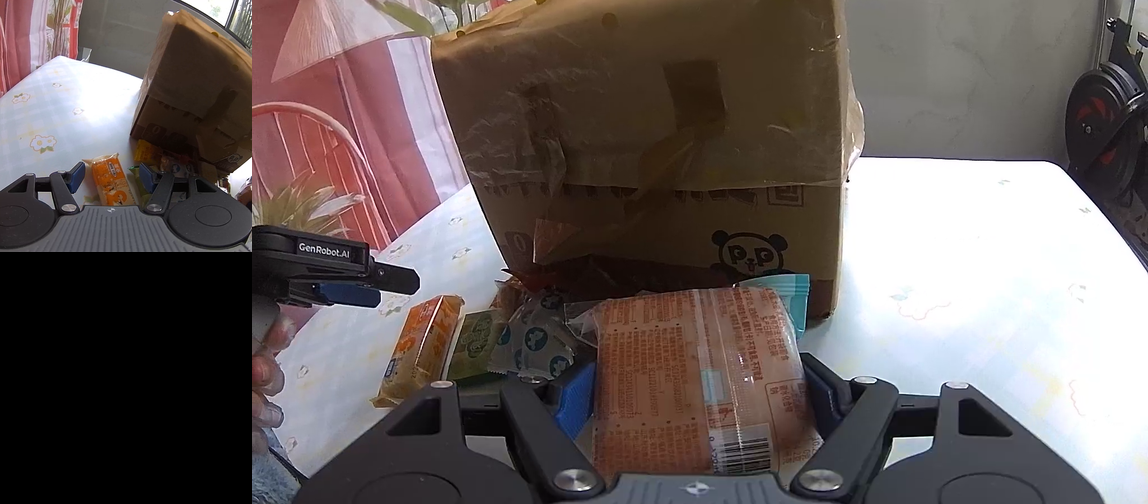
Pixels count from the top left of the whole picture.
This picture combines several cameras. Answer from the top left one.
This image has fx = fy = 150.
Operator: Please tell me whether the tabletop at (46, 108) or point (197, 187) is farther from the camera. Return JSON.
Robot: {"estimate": "tabletop at (46, 108)"}
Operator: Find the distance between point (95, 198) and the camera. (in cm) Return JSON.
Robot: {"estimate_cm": 17.9}
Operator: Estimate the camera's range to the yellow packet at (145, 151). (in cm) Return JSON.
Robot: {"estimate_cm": 24.5}
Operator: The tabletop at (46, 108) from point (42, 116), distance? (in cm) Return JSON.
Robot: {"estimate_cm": 2.5}
